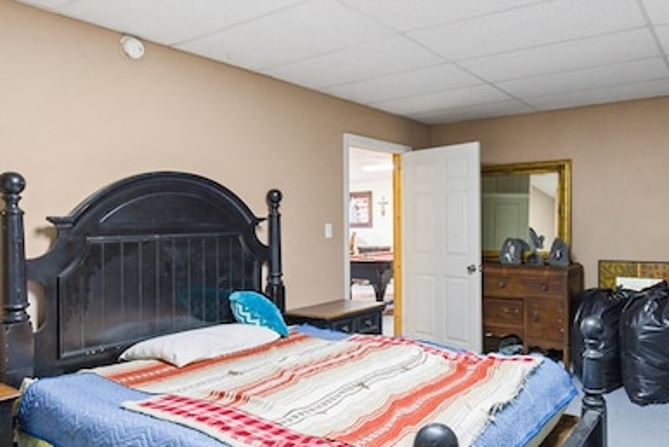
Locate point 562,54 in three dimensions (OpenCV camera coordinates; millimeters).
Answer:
(1377, -1016, 3276)

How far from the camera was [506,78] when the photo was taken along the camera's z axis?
3.85m

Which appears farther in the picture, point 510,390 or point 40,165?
point 40,165

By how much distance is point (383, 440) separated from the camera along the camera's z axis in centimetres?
165

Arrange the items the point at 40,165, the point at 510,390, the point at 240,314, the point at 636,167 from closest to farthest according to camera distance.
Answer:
the point at 510,390, the point at 40,165, the point at 240,314, the point at 636,167

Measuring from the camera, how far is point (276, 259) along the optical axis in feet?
12.7

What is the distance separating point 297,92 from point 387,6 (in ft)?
5.30

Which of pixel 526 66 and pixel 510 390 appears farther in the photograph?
pixel 526 66

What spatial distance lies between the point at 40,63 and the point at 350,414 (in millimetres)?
2233

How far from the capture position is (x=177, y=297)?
3.28 metres

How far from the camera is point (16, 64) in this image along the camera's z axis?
112 inches

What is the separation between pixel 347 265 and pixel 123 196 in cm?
194

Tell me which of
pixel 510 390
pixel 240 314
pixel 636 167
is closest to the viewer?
pixel 510 390

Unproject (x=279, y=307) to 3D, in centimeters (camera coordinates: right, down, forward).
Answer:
(-36, 58, 385)

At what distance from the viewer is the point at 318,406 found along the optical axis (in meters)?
1.99

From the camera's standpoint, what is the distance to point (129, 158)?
3.23m

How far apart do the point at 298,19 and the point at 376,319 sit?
7.07 ft

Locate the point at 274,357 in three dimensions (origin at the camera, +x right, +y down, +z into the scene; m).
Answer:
(-0.29, 0.68, 2.81)

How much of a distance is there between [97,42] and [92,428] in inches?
78.0

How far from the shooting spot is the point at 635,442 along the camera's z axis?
2.91m

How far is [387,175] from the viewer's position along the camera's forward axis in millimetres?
10042

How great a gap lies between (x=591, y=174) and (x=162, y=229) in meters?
3.50

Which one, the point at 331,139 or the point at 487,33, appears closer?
the point at 487,33
